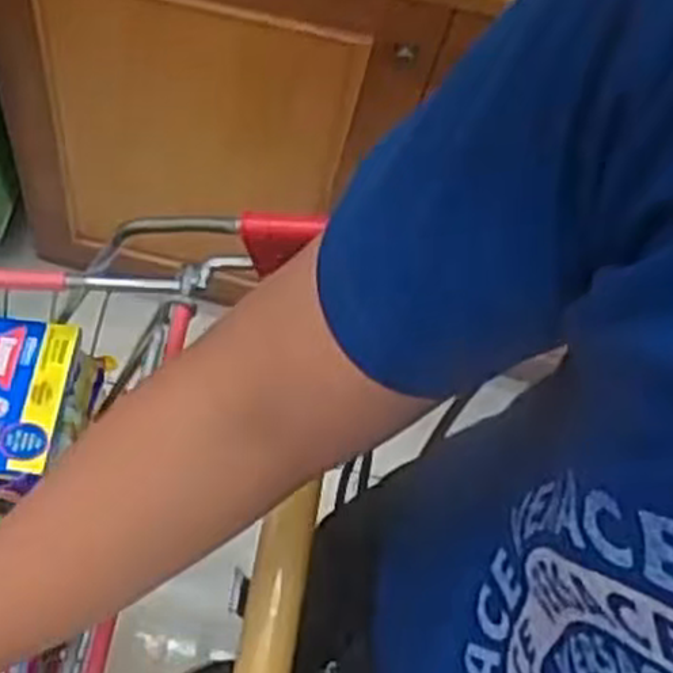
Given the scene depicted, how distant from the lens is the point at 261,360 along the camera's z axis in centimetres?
40.1

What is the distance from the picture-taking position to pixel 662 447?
0.258m

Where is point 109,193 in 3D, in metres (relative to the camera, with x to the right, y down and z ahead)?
(-0.330, -0.208, 1.440)

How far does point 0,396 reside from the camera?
68.5cm

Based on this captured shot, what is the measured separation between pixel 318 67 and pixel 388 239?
77.8 centimetres

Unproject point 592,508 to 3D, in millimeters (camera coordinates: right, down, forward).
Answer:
(67, 46, 289)

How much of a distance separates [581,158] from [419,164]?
0.077m

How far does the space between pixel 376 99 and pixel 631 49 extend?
830mm

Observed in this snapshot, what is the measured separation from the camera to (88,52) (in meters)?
1.141

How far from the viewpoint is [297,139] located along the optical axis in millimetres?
1243

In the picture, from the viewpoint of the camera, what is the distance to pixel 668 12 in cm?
24.1

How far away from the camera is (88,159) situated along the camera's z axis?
1.362 m

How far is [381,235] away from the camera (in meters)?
0.347

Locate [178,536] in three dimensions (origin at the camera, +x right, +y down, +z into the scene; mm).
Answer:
(-71, 90, 452)

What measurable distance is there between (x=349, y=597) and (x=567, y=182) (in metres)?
0.310

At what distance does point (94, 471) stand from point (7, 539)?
57 mm

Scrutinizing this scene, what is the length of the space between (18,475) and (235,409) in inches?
11.76

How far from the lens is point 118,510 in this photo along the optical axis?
44.3 cm
